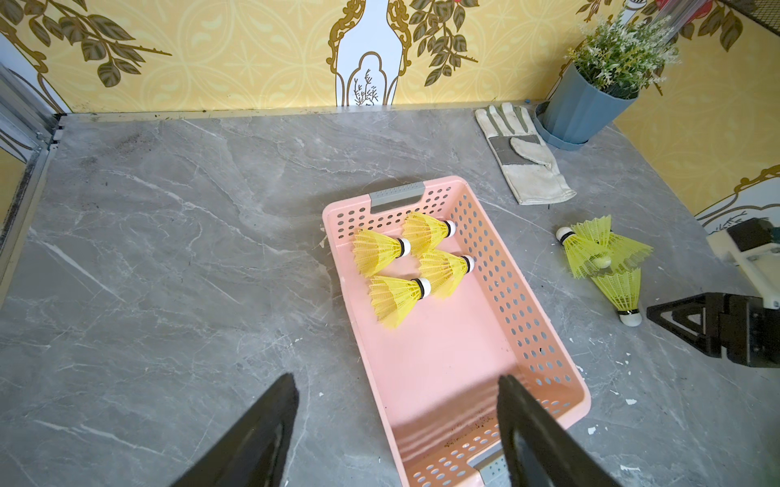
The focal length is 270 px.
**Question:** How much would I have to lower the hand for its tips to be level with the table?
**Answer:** The drop is 25.8 centimeters.

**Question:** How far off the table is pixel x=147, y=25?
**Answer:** Its height is 11.5 centimeters.

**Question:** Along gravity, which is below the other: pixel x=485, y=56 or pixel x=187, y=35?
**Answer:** It's pixel x=485, y=56.

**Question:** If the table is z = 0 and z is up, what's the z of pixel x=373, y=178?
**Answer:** It's 0.0 centimeters up.

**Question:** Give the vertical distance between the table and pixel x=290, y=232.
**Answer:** Its height is 0.0 centimeters.

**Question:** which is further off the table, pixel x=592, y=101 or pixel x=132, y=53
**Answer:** It's pixel x=592, y=101.

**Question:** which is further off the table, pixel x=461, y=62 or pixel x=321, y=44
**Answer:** It's pixel x=321, y=44.

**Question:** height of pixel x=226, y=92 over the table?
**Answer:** It's 1.8 centimeters up.

